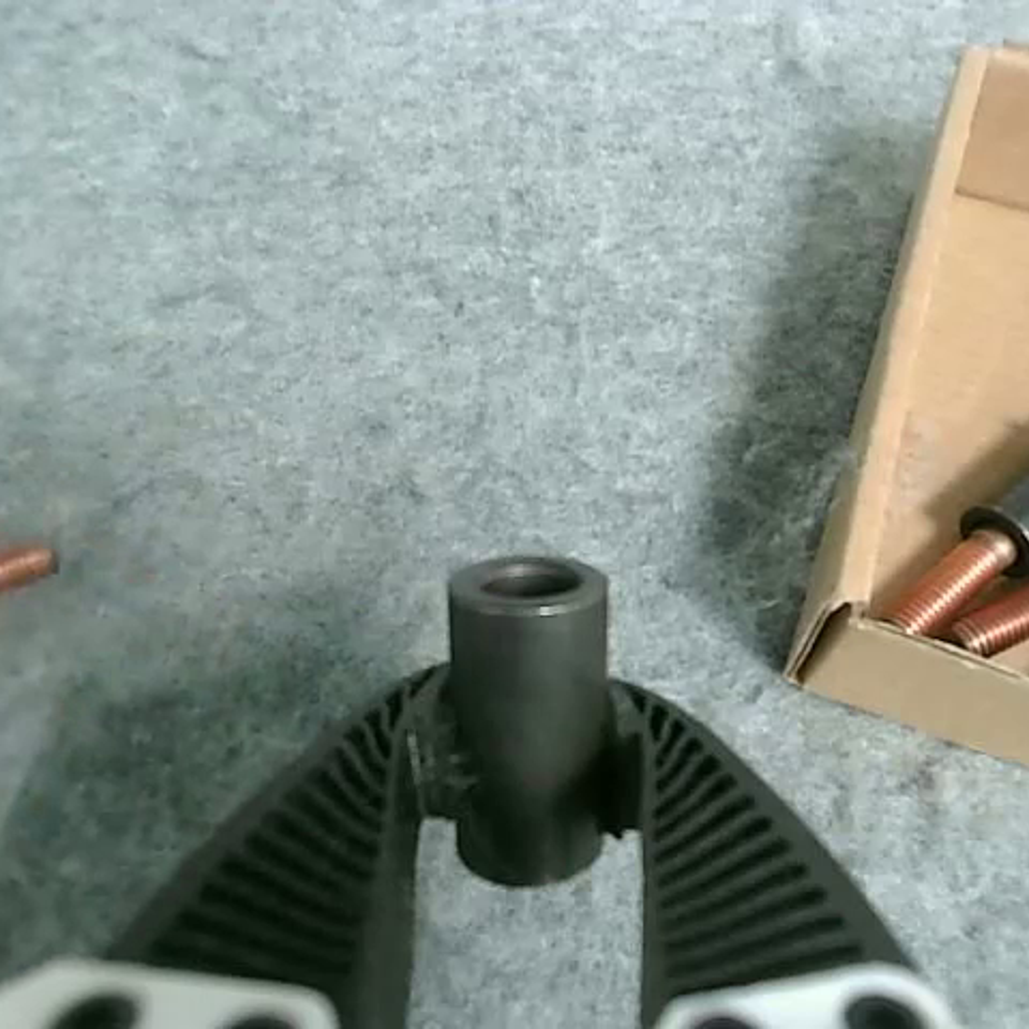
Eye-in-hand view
Query: Tell me the distance from the viewpoint to the black sleeve. No need to be exact.
Result: 107 mm
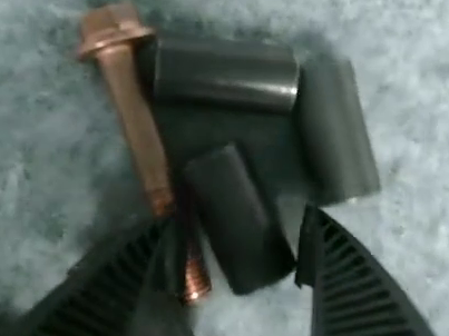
Query: Tell me the distance from the viewpoint to the dark sleeve. No need to be exact.
Result: 119 mm
